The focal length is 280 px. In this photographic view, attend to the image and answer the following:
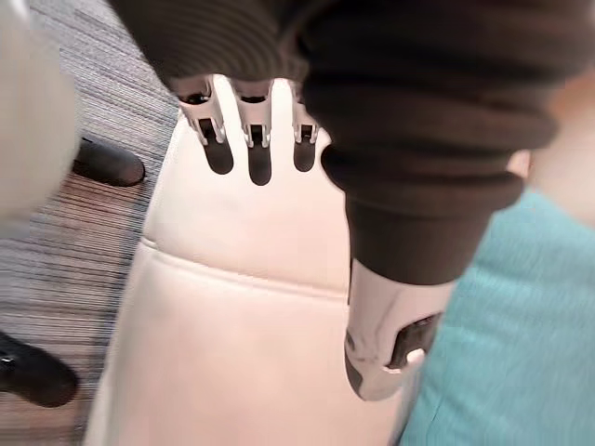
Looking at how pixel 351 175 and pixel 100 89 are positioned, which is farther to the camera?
pixel 100 89

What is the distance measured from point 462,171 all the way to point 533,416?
1.125 feet

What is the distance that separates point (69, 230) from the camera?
0.484 meters

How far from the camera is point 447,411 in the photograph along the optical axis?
29.6cm

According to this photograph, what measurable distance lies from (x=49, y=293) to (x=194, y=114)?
1.759 ft

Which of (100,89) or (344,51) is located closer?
(344,51)

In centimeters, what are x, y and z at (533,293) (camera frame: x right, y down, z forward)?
(23.6, 6.5, 28.8)

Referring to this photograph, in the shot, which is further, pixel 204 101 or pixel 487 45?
pixel 204 101

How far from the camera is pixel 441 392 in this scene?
30.0 cm

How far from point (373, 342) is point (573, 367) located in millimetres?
308

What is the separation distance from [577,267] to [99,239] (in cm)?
67.8

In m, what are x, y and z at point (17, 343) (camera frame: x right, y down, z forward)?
(-0.463, 0.183, 0.446)

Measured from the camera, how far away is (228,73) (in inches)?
2.94

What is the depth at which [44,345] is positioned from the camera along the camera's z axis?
465 mm

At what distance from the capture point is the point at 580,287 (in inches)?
10.58

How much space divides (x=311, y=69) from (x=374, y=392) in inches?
3.66

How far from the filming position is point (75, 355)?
1.587ft

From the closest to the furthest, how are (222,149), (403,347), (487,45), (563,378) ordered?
(487,45) → (403,347) → (222,149) → (563,378)

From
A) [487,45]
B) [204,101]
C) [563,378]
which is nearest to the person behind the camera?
[487,45]

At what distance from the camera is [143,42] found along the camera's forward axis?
0.066 m

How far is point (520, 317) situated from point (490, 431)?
0.119 m

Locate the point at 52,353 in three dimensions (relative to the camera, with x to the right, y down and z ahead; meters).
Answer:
(-0.425, 0.208, 0.470)

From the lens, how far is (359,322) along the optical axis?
76 millimetres
